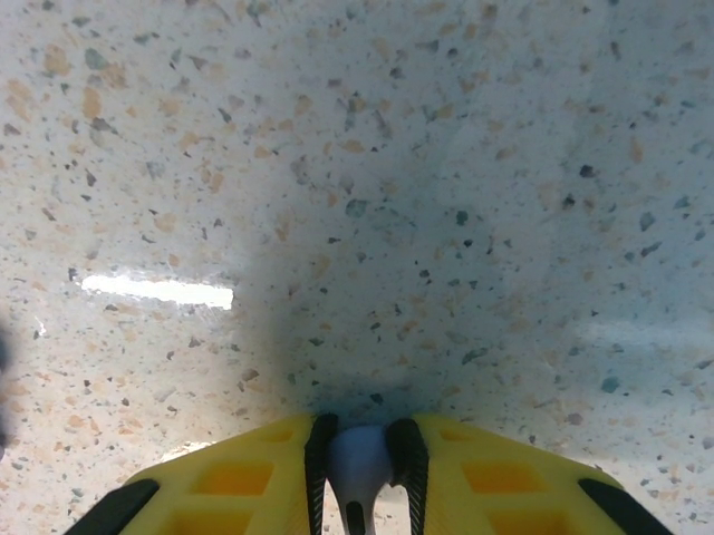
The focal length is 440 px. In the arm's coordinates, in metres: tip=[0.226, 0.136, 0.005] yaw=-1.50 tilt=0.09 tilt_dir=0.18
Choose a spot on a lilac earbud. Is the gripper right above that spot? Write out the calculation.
Lilac earbud: pixel (357, 465)
Going straight down, the gripper lands at: (365, 434)
Offset right in the image: about -0.001 m
Offset up in the image: about 0.002 m
Image right, in the arm's axes = (cos(yaw), sin(yaw)) = (cos(-1.50), sin(-1.50)) = (0.071, -0.997)
Image up, in the arm's axes = (-sin(yaw), cos(yaw)) = (0.997, 0.071)
Move = offset right * image right + offset up * image up = -0.001 * (0.071, -0.997) + 0.002 * (0.997, 0.071) = (0.002, 0.001) m
Goal = tip + move = (0.226, 0.136) + (0.002, 0.001) = (0.228, 0.137) m
Distance to move = sqrt(0.002^2 + 0.001^2) = 0.002 m
Lined up (within 0.02 m)? 0.002 < 0.02, so yes
